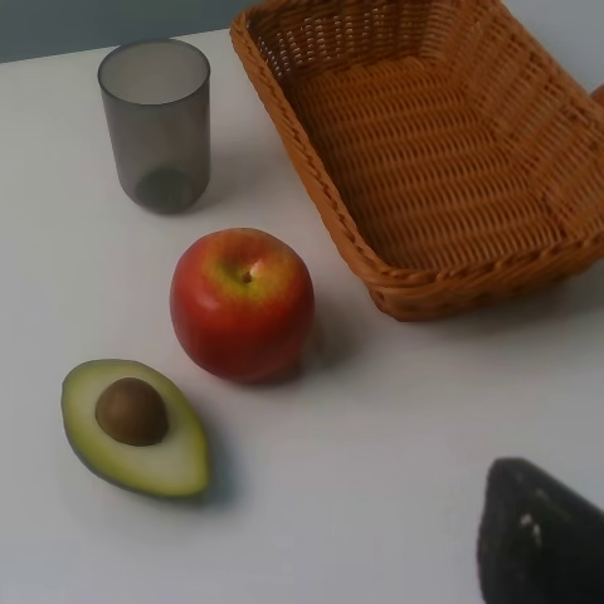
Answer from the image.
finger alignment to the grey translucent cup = left: 32 mm / up: 1 mm
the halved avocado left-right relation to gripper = left
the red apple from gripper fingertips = 254 mm
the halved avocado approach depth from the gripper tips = 207 mm
